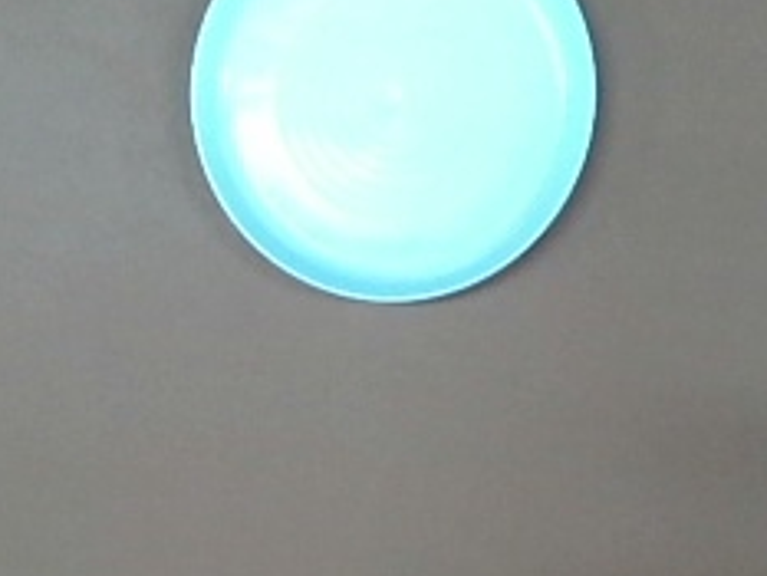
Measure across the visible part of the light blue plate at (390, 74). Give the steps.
Physical size ~ 18.5 cm
Opposite edges: (192, 93), (594, 93)
Size in the image = 594 - 192 = 402 px
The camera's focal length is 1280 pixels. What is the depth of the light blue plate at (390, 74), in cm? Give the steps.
Distance = focal length * physical size / size in the image = 1280 * 18.5 / 402 = 58.9 cm
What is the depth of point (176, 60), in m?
0.603
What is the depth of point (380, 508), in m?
0.633
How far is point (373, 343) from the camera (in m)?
0.620
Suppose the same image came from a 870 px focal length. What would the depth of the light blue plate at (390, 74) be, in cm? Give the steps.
Distance = focal length * physical size / size in the image = 870 * 18.5 / 402 = 40.0 cm
